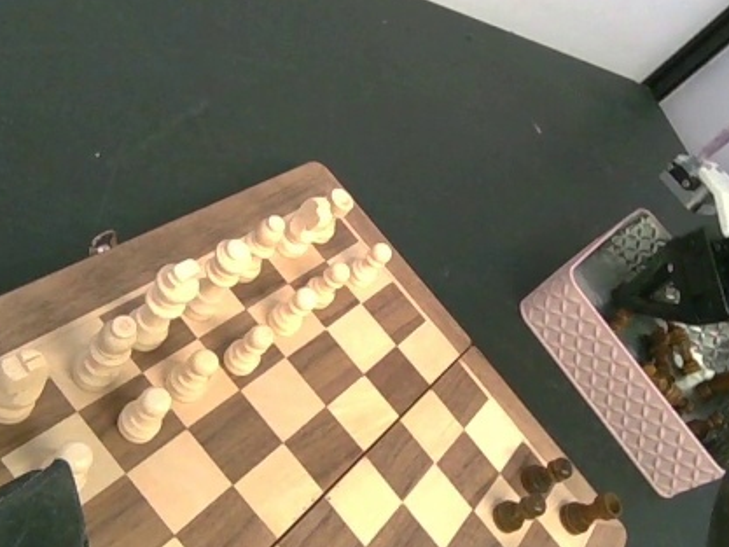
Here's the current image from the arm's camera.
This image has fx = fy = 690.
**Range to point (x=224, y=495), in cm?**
approximately 27.5 cm

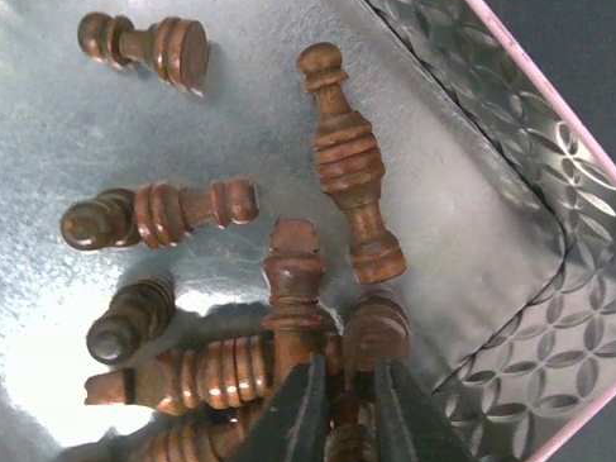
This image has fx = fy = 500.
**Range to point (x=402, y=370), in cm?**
approximately 8.4 cm

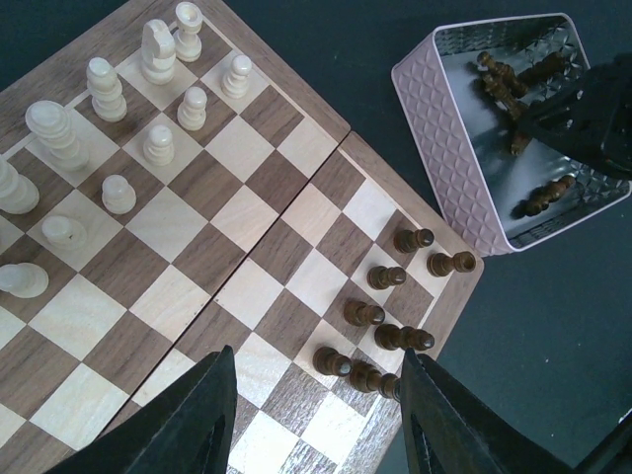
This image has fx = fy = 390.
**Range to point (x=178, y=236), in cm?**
approximately 20.7 cm

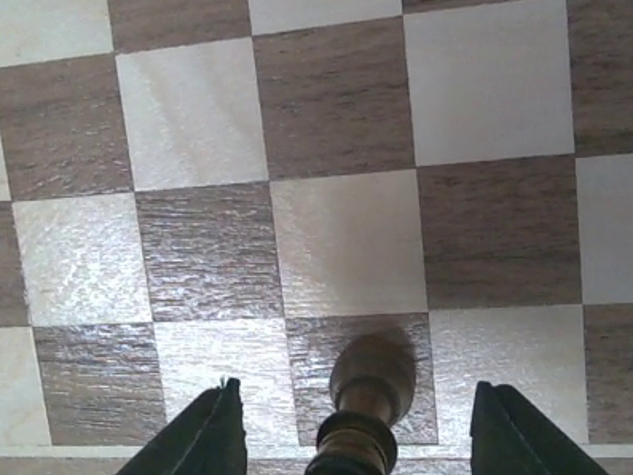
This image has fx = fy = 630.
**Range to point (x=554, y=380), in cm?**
approximately 12.7 cm

